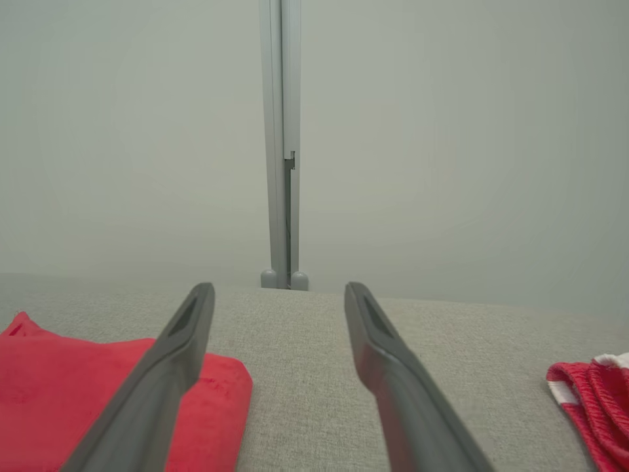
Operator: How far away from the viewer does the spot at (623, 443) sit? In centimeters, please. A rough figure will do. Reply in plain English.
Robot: The spot at (623, 443) lies at roughly 20 cm from the camera.
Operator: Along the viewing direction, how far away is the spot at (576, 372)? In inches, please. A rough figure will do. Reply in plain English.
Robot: The camera sees the spot at (576, 372) at a depth of 10 in.
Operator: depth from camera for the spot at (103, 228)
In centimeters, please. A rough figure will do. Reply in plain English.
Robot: The spot at (103, 228) has a depth from the camera of 73 cm.
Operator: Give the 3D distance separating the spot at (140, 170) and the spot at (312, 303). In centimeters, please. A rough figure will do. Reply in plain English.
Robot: Taking depth into account, the spot at (140, 170) and the spot at (312, 303) are 53 cm apart.
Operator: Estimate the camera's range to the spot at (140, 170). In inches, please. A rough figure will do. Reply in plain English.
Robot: Seen from the camera, the spot at (140, 170) lies at a depth of 27 in.
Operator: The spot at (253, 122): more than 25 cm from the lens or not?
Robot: Yes
